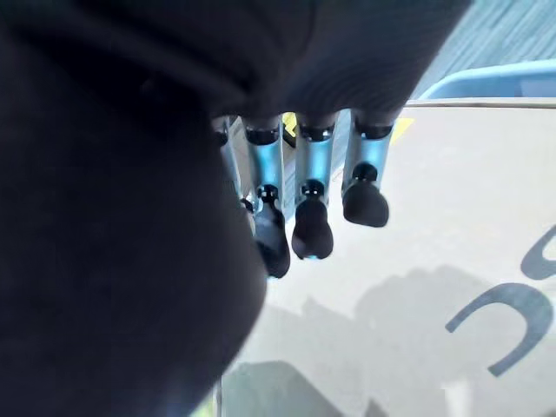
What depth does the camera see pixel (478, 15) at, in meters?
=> 1.165 meters
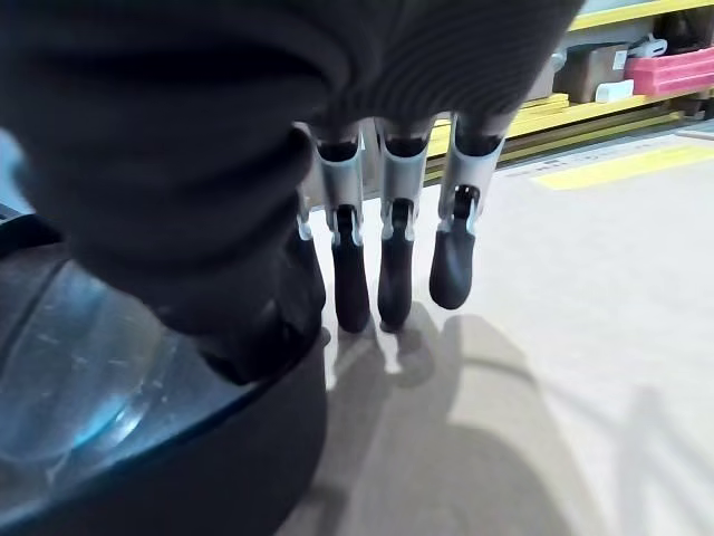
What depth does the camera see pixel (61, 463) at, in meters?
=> 0.095 meters
